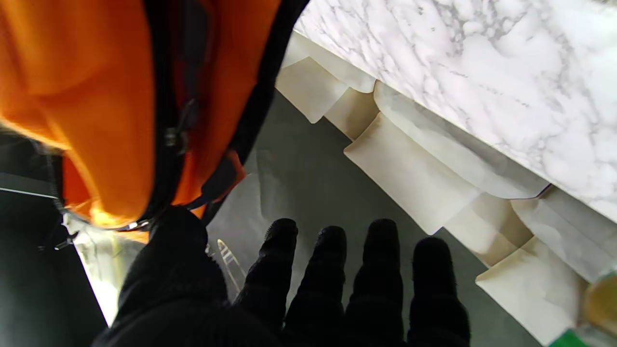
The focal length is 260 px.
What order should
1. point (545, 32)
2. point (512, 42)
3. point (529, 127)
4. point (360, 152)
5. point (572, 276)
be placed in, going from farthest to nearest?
point (360, 152) > point (572, 276) > point (529, 127) > point (512, 42) > point (545, 32)

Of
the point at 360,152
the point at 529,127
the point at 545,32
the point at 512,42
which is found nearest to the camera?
the point at 545,32

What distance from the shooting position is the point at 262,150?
0.782m

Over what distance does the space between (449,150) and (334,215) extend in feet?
1.012

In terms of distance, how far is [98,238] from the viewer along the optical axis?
104.3 centimetres

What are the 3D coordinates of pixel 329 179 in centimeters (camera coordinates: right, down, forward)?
(7.1, -1.4, 71.1)

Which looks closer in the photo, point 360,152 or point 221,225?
point 360,152

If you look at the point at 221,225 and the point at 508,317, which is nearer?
the point at 508,317

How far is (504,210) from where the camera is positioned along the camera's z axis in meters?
0.549

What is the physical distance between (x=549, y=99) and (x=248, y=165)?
0.676m

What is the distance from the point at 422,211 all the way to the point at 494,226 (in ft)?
0.461

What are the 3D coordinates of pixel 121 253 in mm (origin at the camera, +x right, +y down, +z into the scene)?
(-676, 258, 973)

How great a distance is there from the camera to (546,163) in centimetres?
31.8

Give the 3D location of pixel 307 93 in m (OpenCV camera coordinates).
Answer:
(0.013, -0.275, 0.796)

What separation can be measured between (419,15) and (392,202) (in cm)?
45.9

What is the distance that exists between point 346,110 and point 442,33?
0.488 m

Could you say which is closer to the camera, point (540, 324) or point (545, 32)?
point (545, 32)

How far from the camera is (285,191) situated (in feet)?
2.397

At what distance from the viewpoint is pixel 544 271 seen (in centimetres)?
50.0

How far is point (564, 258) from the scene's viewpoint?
1.608 feet

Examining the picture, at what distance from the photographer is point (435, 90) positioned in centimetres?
37.1

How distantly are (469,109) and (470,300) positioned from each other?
42.1cm

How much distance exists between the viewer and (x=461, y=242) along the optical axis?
574mm
